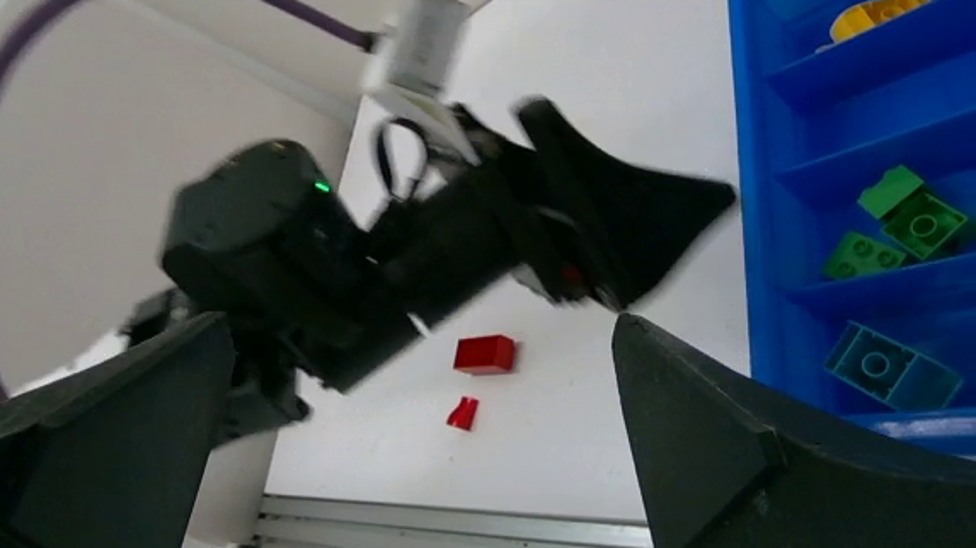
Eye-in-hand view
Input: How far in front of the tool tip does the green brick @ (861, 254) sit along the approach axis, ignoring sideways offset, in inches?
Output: 6.9 inches in the pointing direction.
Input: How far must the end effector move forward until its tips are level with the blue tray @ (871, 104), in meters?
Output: I'd say 0.286 meters.
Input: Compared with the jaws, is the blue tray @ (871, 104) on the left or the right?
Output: Right, that's it.
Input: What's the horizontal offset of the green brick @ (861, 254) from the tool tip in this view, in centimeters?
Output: Roughly 25.6 centimeters to the right for the green brick @ (861, 254).
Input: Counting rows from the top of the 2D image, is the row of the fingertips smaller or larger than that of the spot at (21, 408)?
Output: The row number is smaller for the fingertips.
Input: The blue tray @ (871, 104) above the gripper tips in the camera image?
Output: Yes.
